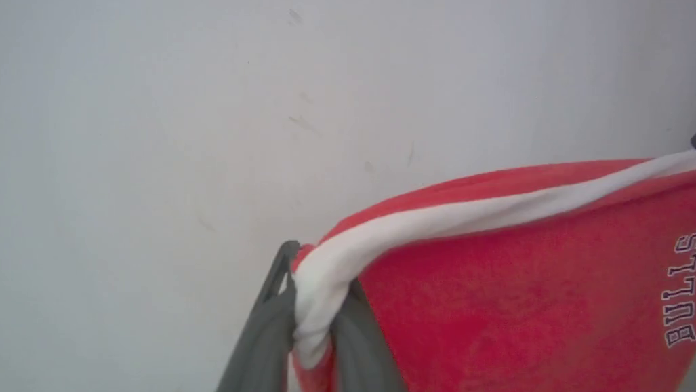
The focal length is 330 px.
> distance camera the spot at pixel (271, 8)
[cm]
27.9
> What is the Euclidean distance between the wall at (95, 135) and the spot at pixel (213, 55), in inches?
4.7
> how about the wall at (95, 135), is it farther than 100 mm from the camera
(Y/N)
Y
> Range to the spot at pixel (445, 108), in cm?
38.7
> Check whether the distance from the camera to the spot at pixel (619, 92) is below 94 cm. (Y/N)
Y
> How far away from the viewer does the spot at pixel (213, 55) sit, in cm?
27.6
